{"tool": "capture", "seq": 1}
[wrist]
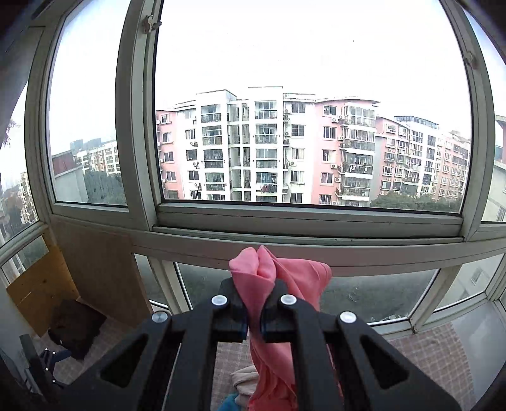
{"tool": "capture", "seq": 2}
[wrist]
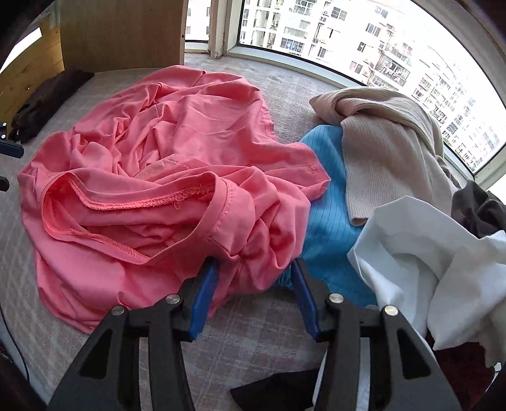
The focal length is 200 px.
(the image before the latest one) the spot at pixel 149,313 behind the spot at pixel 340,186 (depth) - 10.5 centimeters
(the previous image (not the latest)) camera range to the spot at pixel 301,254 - 36.1 centimeters
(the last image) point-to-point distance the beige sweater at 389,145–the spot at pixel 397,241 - 10.2 centimeters
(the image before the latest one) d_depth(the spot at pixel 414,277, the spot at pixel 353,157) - 8.0 centimeters
